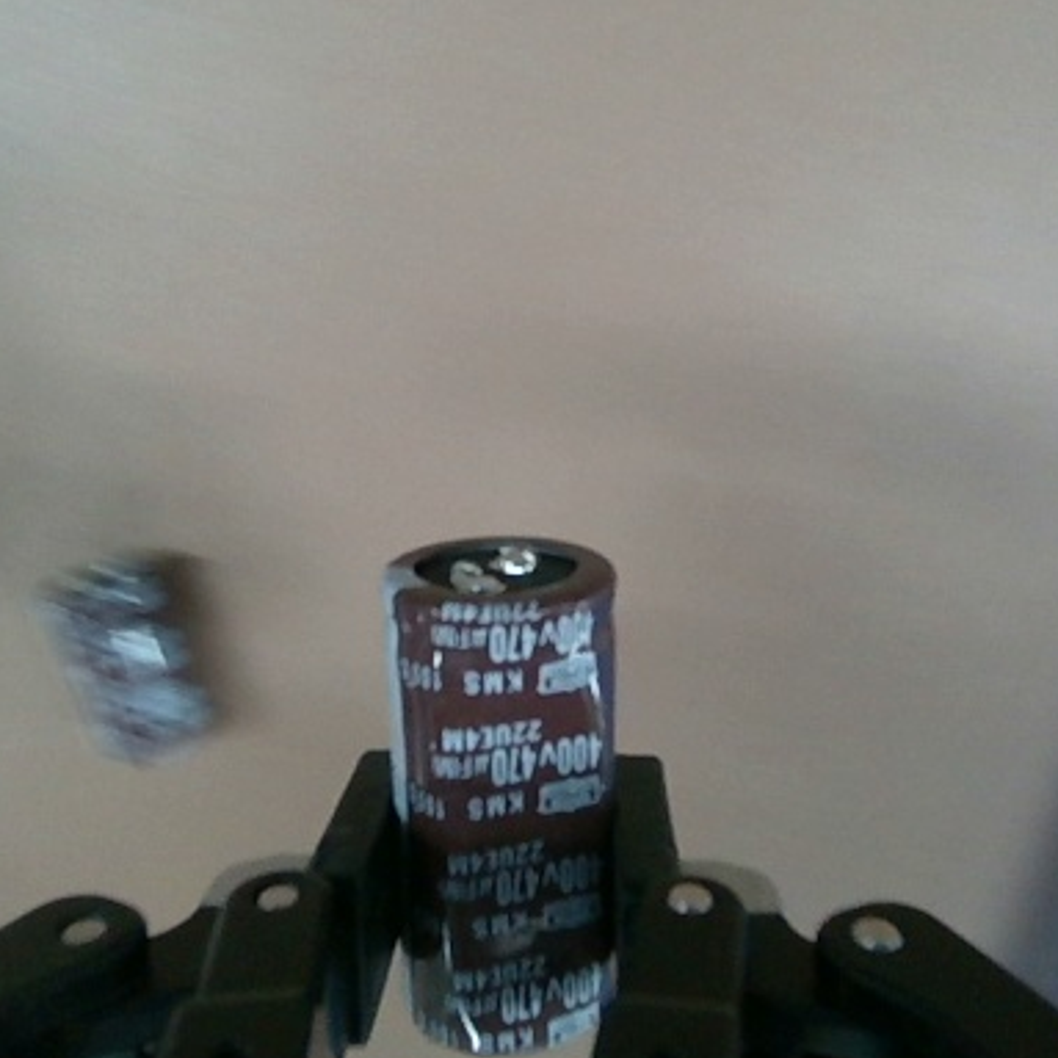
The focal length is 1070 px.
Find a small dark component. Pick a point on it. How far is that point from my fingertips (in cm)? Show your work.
Where the fingertips would meet: at (508, 853), depth ≈ 16.4 cm
Small dark component: at (128, 653), depth ≈ 26.7 cm
Forward = object depth - fingertip depth = 26.7 - 16.4 = 10.3 cm
Right of the fingertips ≈ -10.2 cm
Down from the fingertips ≈ -1.1 cm
Distance = √(forward² + right² + down²) = √(10.3² + (-10.2)² + (-1.1)²) = 14.5 cm
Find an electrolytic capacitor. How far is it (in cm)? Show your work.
Location: (501, 785)
Edge pixels: (393, 795), (611, 795)
Span in pixels = 611 - 393 = 218 px
True span ≈ 2.8 cm
Depth = focal length · true span / span in pixels = 1070 · 2.8 / 218 = 13.7 cm
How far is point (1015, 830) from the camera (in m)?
0.326
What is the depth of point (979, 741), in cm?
31.9
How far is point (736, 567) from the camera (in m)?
0.302
